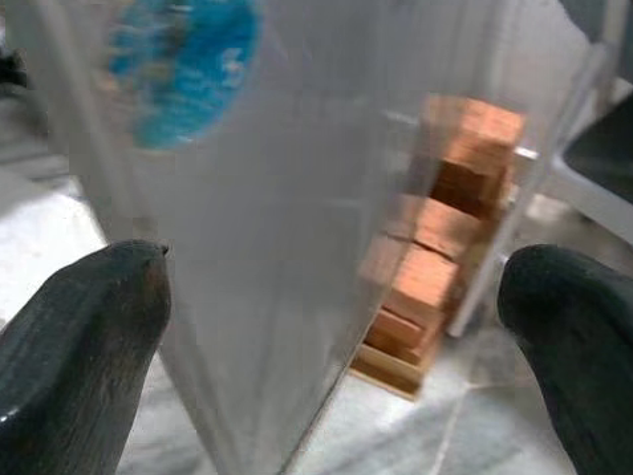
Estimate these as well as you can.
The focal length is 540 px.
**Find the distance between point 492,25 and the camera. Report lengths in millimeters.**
Roughly 904 millimeters.

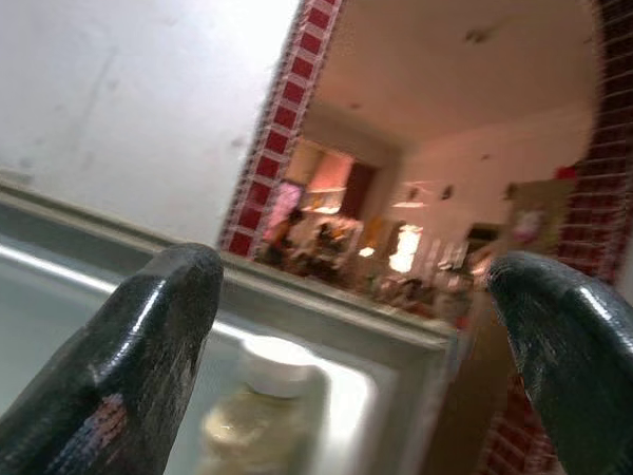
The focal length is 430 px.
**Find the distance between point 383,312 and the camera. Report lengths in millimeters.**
Roughly 221 millimeters.

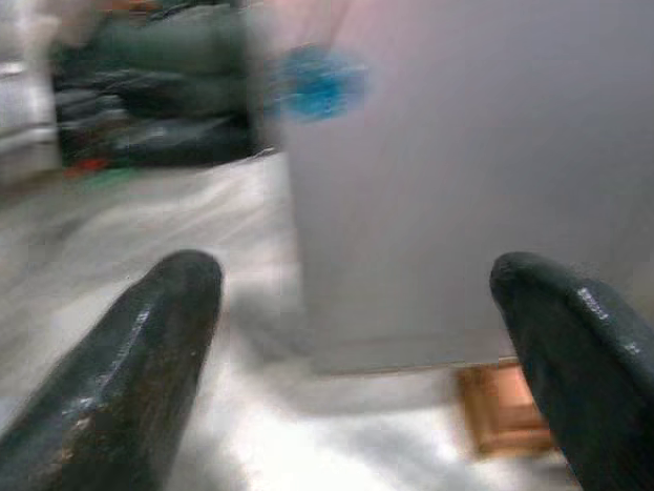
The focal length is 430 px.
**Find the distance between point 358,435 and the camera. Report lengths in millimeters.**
Roughly 833 millimeters.

